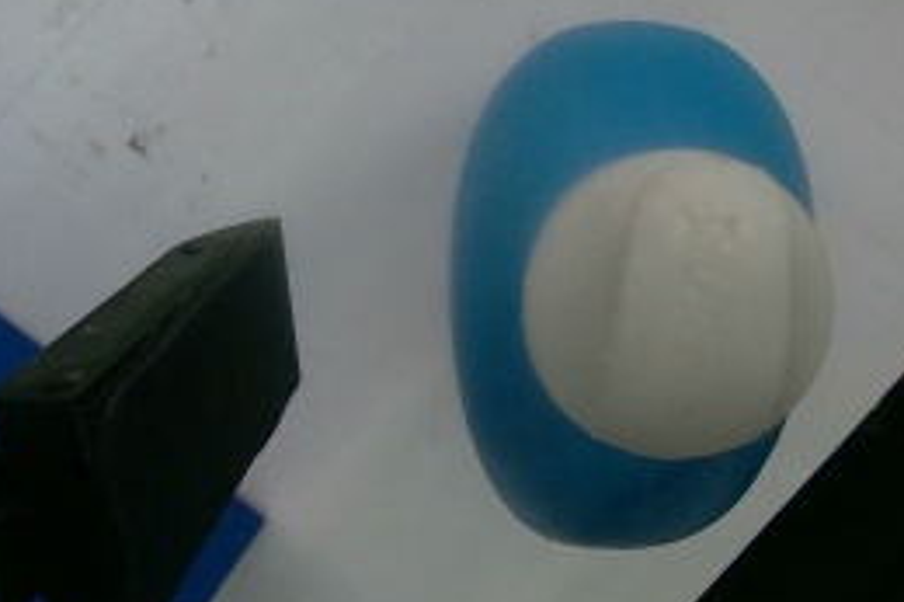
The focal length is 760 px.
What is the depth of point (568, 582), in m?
0.275
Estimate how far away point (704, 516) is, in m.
0.109
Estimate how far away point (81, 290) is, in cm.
25.8
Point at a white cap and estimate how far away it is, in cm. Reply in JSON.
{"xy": [679, 276], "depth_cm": 6.8}
